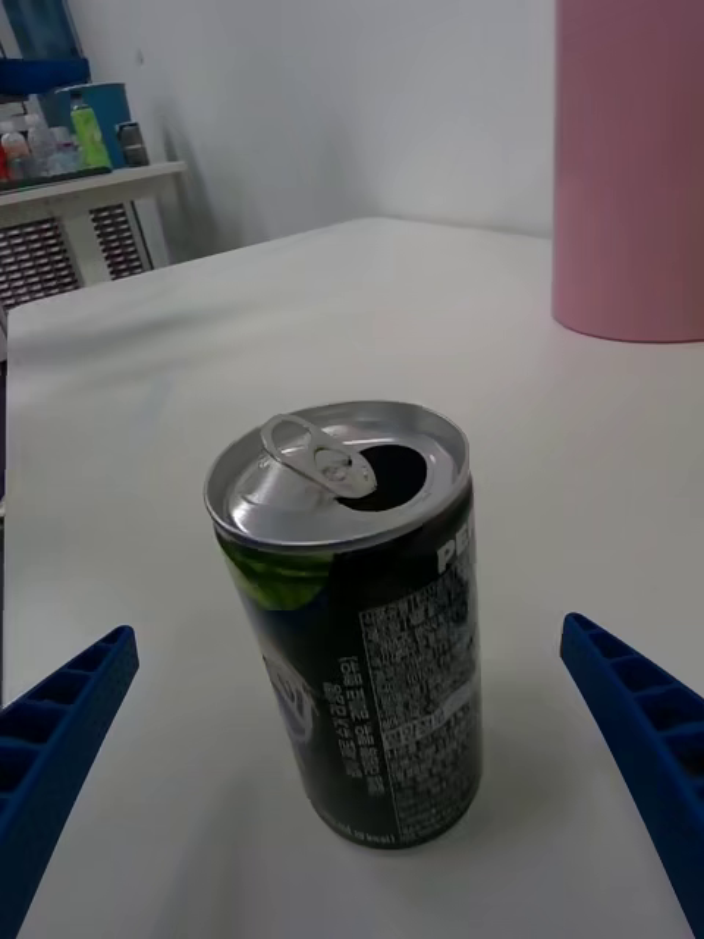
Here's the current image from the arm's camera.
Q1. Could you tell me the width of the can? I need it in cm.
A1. 5

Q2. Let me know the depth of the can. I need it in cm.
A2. 10

